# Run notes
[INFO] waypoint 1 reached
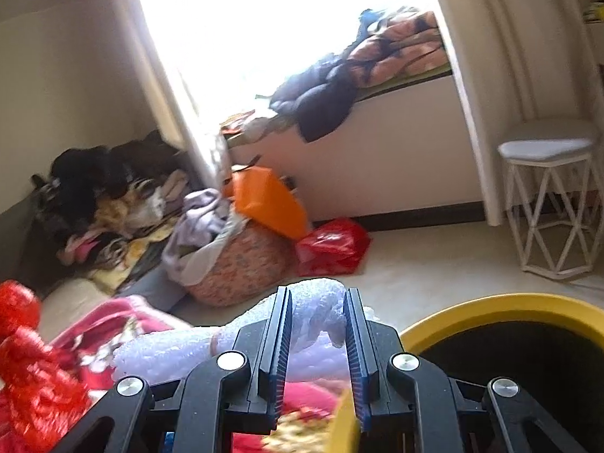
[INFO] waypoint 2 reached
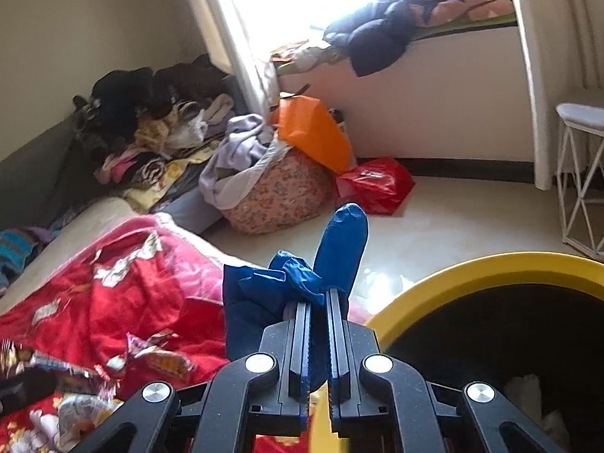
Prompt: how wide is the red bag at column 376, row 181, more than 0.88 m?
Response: Nope

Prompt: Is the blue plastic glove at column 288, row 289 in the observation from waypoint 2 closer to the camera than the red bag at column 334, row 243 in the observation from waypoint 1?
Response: Yep

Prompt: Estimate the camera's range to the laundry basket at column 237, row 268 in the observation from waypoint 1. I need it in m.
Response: 1.48 m

